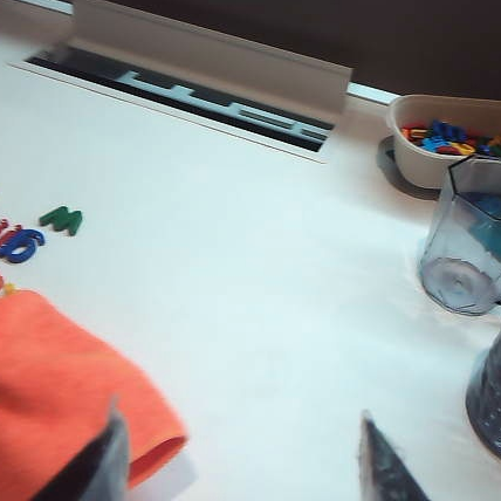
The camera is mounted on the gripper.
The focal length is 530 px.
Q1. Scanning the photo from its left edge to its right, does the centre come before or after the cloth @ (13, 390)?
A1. after

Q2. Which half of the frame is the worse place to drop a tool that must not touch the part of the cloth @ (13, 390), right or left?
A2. left

